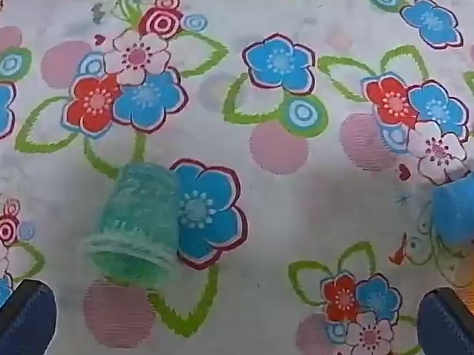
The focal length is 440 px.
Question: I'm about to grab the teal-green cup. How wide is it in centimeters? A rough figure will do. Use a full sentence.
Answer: The physical width of the teal-green cup comes out to 6 cm.

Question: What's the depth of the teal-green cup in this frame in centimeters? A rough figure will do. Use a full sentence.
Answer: The distance between the camera and the teal-green cup comes out to 28 cm.

